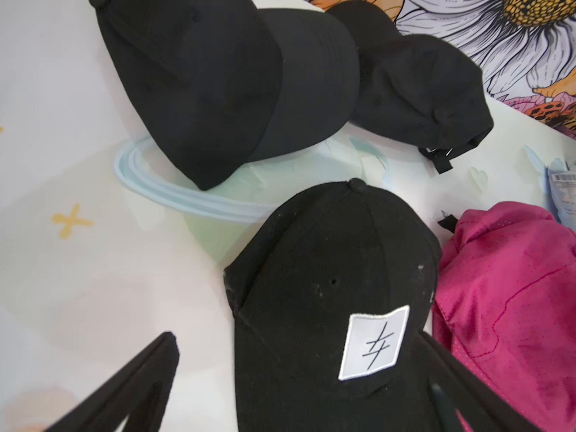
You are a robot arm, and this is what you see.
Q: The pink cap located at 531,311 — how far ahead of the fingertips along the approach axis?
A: about 10.1 cm
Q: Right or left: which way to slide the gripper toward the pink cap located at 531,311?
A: right
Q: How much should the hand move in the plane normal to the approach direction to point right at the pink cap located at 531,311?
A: right by 22.1 cm, down by 9.6 cm
